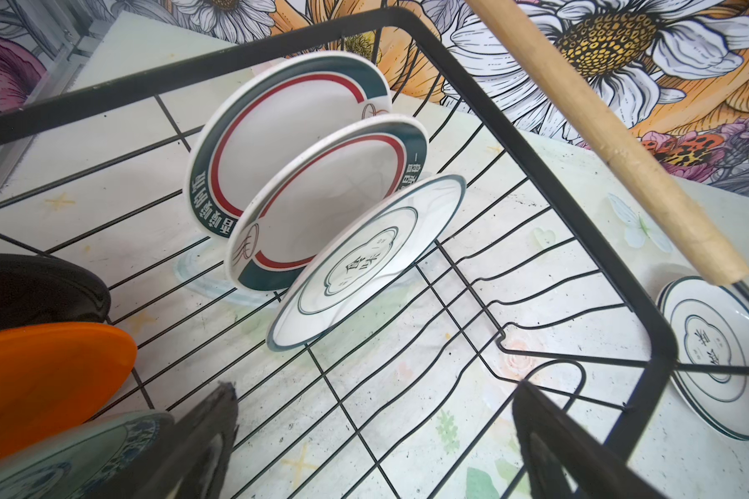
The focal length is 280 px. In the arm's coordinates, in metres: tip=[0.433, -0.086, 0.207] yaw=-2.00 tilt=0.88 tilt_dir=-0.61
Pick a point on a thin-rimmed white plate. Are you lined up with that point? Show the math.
Thin-rimmed white plate: pixel (380, 245)
Where the gripper would land, going straight down: (331, 380)
Error right in the picture ≈ 0.025 m
Error up in the picture ≈ 0.090 m
Picture right, in the arm's axes = (cos(yaw), sin(yaw)) = (cos(-2.00), sin(-2.00)) = (-0.416, -0.909)
Picture up, in the arm's axes = (-sin(yaw), cos(yaw)) = (0.909, -0.416)
Move = error right × picture right + error up × picture up = 0.025 × (-0.416, -0.909) + 0.090 × (0.909, -0.416) = (0.071, -0.060) m
Goal = tip + move = (0.433, -0.086) + (0.071, -0.060) = (0.504, -0.146) m
Length of the move = √(0.071² + (-0.060)²) = 0.093 m
Lined up (within 0.02 m)? 0.093 ≥ 0.02, so no
